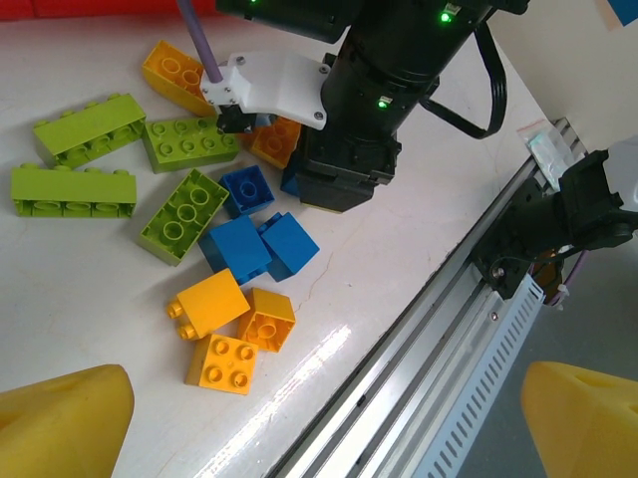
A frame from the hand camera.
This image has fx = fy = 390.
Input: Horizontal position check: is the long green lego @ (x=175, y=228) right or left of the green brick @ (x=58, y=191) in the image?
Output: right
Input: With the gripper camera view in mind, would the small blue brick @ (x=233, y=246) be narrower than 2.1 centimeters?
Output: No.
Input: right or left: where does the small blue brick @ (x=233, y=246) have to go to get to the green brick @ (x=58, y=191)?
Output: left
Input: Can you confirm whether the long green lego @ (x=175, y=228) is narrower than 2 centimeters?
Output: No.
